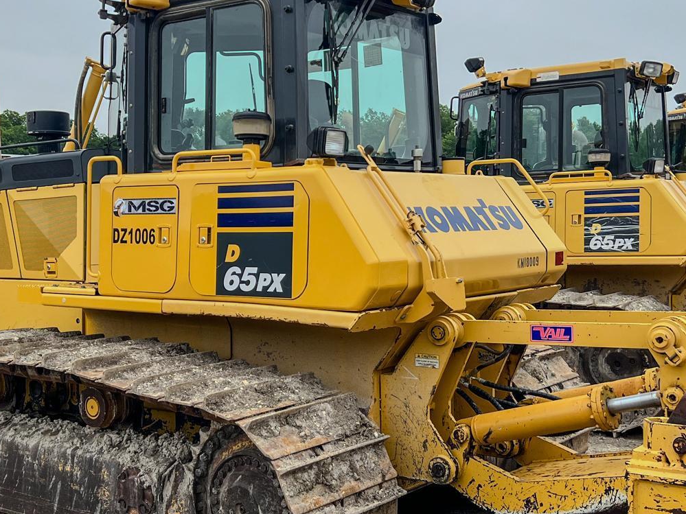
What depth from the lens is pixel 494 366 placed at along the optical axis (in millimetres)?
6291

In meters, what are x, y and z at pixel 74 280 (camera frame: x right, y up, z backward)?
(-1.53, -0.13, -5.86)

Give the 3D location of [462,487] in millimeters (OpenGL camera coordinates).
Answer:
(582, -1130, -5131)

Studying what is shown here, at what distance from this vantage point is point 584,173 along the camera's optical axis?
1125 cm

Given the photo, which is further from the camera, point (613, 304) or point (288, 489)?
point (613, 304)

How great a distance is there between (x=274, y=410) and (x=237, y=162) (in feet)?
4.31

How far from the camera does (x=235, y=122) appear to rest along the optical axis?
5072 millimetres

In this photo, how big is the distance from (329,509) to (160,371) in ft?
3.76

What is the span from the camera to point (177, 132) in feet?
18.5

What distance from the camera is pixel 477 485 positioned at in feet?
16.7

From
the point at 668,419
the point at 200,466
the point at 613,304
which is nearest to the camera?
the point at 668,419

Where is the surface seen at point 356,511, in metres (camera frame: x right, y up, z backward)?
(0.06, -1.10, -4.50)

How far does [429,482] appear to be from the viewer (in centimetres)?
517

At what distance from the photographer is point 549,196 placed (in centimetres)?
1106

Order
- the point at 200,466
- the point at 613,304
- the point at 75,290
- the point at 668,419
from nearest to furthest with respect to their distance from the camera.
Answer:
the point at 668,419 < the point at 200,466 < the point at 75,290 < the point at 613,304

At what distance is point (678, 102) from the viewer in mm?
13168

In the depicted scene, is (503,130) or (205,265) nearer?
(205,265)

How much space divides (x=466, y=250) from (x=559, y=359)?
259 centimetres

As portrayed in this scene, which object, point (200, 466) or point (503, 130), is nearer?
point (200, 466)

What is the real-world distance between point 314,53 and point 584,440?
3.36 m

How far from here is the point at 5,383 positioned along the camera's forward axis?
5.89m

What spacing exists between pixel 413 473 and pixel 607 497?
94 centimetres

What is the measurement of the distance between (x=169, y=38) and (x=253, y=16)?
0.59 meters
